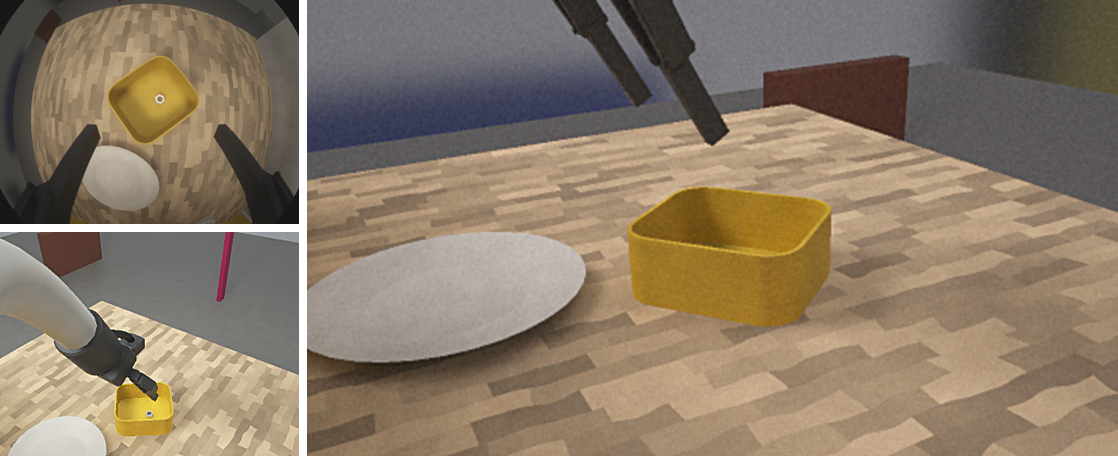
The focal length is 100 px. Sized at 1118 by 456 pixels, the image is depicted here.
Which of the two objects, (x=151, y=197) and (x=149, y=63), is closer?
(x=149, y=63)

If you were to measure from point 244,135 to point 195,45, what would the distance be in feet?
0.910

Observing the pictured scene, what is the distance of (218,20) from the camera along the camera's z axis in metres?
0.214

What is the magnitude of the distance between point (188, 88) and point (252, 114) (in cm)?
24.3

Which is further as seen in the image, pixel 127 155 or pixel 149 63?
pixel 127 155

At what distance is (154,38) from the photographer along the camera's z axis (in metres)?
0.214

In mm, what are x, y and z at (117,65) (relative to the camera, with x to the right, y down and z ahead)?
(-73, -107, 213)

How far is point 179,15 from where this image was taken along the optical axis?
0.709ft

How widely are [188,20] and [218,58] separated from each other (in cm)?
15.4

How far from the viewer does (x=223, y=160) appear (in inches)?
7.90

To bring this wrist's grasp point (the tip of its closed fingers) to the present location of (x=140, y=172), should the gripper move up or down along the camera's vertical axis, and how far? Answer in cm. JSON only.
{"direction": "down", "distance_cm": 11.2}

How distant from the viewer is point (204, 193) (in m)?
0.198

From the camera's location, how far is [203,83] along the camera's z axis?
0.208 meters

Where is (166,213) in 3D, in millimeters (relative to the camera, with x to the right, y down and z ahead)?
(51, 296, 198)

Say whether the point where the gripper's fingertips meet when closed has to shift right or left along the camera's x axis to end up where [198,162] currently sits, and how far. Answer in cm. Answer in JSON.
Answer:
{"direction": "right", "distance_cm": 10.5}

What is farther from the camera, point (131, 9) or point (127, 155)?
point (131, 9)

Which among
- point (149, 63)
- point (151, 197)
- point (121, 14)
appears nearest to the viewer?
point (149, 63)

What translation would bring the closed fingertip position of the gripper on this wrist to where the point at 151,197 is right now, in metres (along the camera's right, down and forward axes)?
(-0.005, 0.187, 0.113)

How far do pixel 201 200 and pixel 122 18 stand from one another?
59.3 cm

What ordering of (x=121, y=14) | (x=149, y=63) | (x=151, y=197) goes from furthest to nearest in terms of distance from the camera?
(x=121, y=14)
(x=151, y=197)
(x=149, y=63)

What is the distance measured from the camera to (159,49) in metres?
0.213

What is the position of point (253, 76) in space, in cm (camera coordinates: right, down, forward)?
(33.9, -11.7, 20.6)

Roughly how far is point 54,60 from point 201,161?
533 mm

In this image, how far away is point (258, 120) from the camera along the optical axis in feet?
0.659

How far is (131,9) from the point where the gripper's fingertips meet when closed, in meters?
0.391

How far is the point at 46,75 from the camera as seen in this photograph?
21.9cm

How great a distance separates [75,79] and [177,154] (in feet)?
1.008
